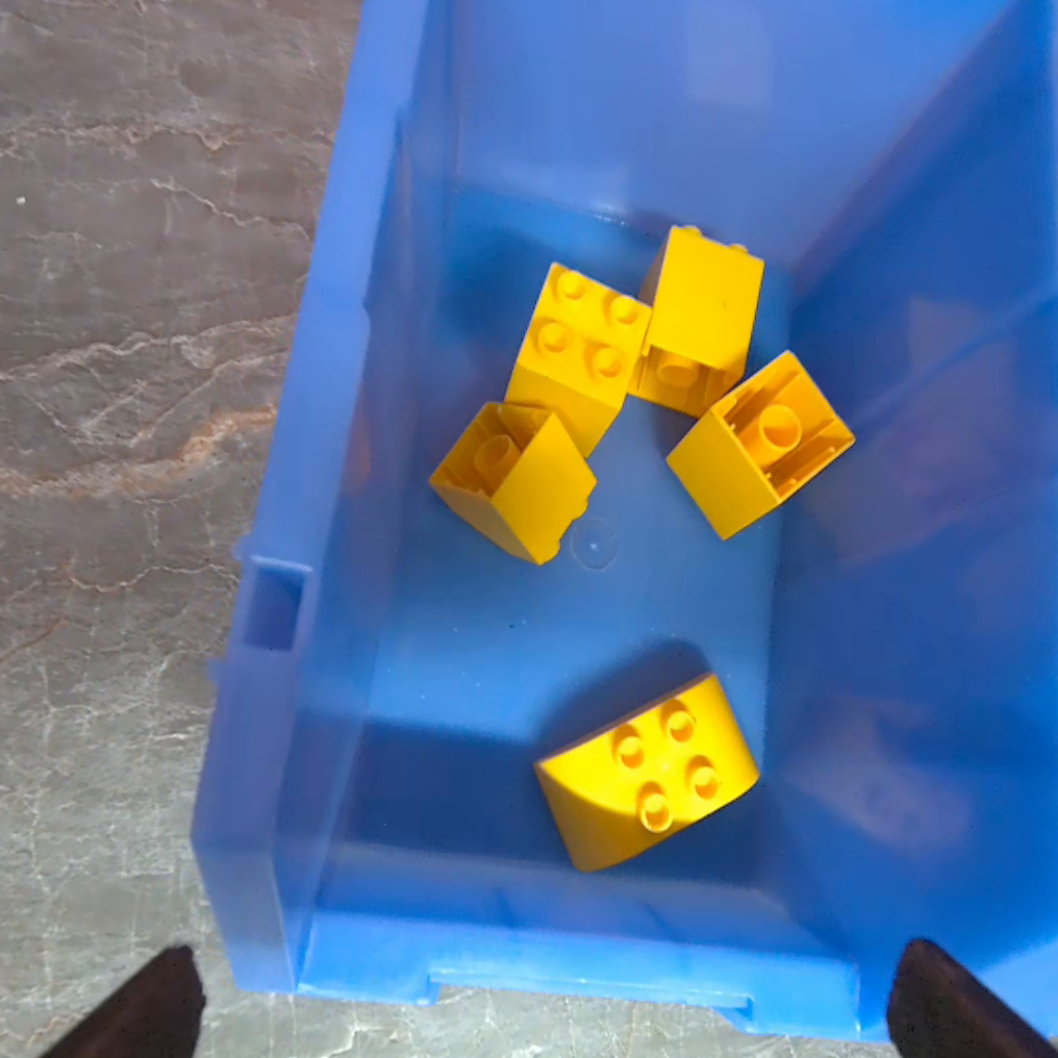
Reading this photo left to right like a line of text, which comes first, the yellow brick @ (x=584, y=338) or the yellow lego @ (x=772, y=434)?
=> the yellow brick
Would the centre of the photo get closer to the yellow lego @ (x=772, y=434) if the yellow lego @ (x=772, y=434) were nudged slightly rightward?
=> no
